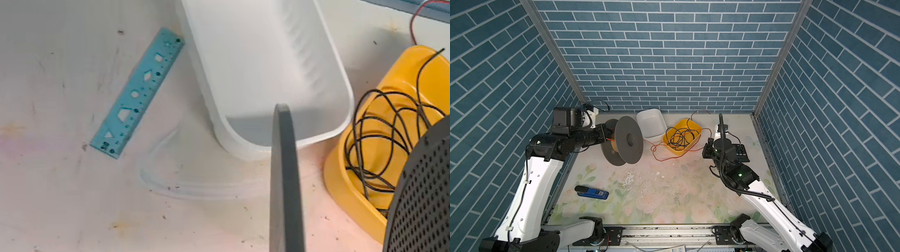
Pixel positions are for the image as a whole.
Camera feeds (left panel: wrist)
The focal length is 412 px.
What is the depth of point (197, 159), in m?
0.456
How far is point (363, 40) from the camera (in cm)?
60.0
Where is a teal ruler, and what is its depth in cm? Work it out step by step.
Position in the image: (138, 90)
Opposite edges: (103, 152), (175, 33)
Size in pixels = √((175 − 103)² + (152 − 33)²) = 139 px
Physical size ≈ 15.6 cm
Depth = focal length × physical size / size in pixels = 412 × 15.6 / 139 = 46.2 cm
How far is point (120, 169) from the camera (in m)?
0.424
